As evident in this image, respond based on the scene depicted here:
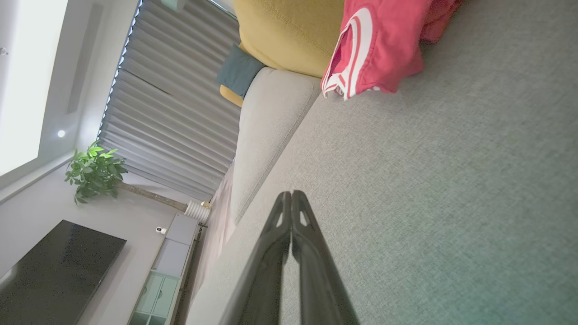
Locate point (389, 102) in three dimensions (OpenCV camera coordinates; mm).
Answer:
(97, -76, 214)

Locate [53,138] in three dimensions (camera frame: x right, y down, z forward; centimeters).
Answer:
(-328.2, -58.2, 295.6)

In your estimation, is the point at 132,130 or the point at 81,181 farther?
the point at 132,130

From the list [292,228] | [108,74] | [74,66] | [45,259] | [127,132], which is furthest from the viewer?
[127,132]

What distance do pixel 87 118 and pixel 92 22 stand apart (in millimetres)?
1389

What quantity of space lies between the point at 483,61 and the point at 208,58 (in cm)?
384.0

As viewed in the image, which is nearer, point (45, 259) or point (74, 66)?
point (45, 259)

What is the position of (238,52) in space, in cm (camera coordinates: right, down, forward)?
(-58.6, -148.5, 255.2)

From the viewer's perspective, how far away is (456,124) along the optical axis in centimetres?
15.0

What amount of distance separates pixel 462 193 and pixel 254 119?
1003 millimetres

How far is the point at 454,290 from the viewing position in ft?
0.390

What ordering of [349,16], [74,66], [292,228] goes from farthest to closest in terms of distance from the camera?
[74,66] → [349,16] → [292,228]

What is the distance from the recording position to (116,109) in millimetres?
3375

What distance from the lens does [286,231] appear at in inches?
3.11

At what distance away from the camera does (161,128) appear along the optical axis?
3.609m

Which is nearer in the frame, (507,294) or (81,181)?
(507,294)

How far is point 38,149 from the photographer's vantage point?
276.9 centimetres

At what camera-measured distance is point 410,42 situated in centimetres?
16.1

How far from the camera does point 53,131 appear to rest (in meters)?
2.898

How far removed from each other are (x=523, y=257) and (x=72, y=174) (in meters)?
4.114

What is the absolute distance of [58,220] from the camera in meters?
2.468

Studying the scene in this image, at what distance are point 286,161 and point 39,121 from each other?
3.745m

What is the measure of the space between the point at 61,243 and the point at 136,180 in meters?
1.592
